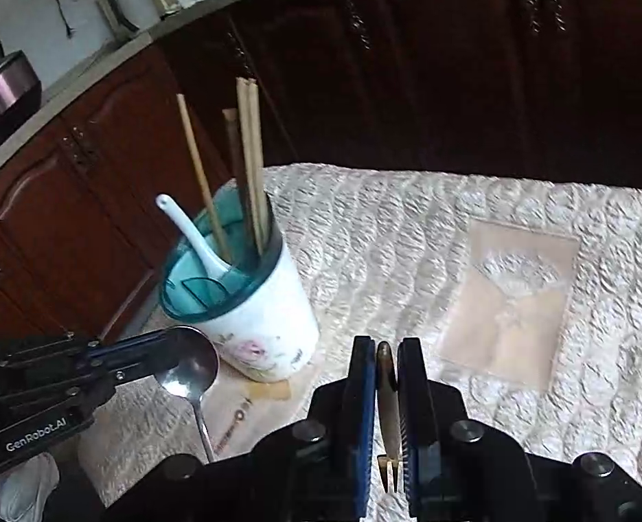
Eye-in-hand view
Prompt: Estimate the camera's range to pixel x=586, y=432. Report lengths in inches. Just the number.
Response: 9.2

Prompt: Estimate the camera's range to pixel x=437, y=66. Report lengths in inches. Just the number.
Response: 34.0

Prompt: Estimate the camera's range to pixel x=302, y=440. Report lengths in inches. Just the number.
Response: 3.0

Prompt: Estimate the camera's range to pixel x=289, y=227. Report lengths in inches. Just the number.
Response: 19.3

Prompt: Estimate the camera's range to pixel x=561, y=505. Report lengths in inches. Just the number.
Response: 2.3

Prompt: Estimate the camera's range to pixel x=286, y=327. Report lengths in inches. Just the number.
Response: 13.8

